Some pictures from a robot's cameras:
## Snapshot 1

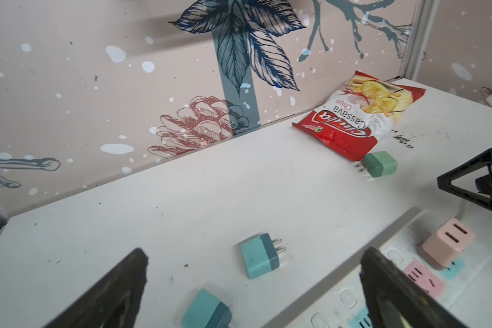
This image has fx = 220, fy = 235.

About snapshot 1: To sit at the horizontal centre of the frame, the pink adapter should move left.
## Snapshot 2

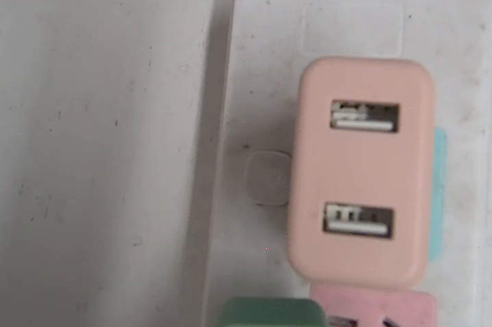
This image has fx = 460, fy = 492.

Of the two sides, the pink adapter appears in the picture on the right.
